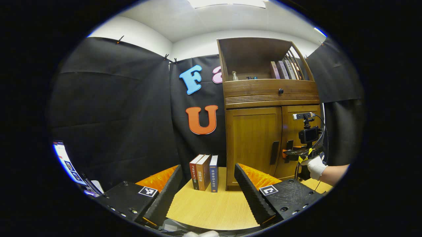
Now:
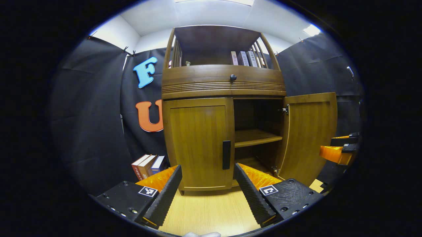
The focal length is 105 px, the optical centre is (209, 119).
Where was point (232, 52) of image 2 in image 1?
[272, 62]
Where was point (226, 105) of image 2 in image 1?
[276, 113]
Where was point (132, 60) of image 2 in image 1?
[175, 67]
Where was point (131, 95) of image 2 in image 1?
[180, 101]
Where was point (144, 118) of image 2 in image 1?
[194, 122]
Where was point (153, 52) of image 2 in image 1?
[195, 60]
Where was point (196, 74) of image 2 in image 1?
[252, 88]
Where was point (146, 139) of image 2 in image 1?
[194, 141]
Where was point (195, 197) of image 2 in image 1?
[238, 191]
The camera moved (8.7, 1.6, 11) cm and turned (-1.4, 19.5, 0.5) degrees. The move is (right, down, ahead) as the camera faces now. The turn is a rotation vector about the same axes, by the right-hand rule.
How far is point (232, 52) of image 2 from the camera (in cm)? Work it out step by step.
Match in image 1: (272, 62)
Lens distortion: too large to triangulate
Estimated depth ≈ 55.4 cm
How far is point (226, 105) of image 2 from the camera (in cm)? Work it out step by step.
Match in image 1: (276, 113)
Lens distortion: too large to triangulate
Estimated depth ≈ 37.2 cm
